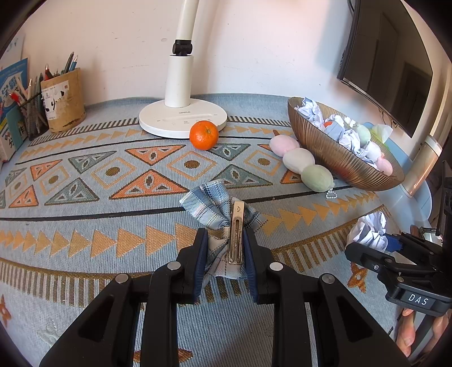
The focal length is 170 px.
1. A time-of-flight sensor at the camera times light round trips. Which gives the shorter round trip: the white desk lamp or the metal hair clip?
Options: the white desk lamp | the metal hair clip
the metal hair clip
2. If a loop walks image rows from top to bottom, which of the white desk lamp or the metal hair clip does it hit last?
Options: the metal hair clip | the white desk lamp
the metal hair clip
